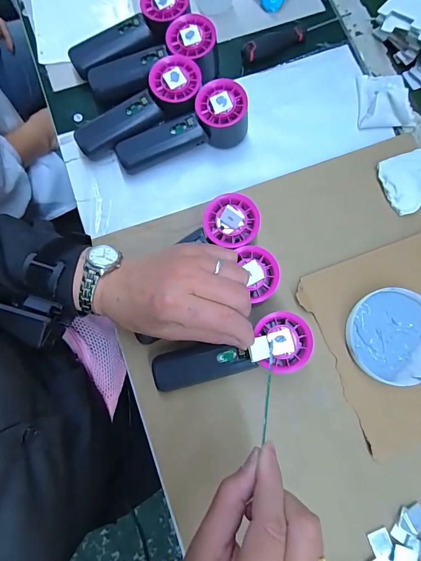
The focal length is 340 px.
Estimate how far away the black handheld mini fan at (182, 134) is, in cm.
39.0
